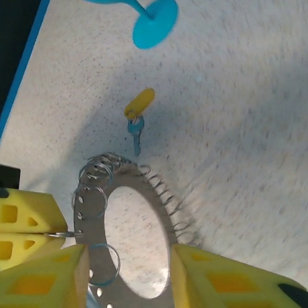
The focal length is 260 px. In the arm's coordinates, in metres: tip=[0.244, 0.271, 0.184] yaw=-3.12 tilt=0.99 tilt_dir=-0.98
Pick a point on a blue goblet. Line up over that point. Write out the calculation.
Blue goblet: at (155, 24)
Where the gripper would land: (259, 251)
Offset right in the picture ≈ -0.082 m
Offset up in the picture ≈ 0.291 m
Picture right, in the arm's axes = (cos(yaw), sin(yaw)) = (cos(-3.12), sin(-3.12)) = (-1.000, -0.022)
Picture up, in the arm's axes = (-sin(yaw), cos(yaw)) = (0.022, -1.000)
Move = offset right × picture right + offset up × picture up = -0.082 × (-1.000, -0.022) + 0.291 × (0.022, -1.000) = (0.088, -0.289) m
Goal = tip + move = (0.244, 0.271) + (0.088, -0.289) = (0.332, -0.018) m
Distance to move = √(0.088² + (-0.289)²) = 0.302 m
Lined up before the move (within 0.02 m)? 0.302 ≥ 0.02, so no
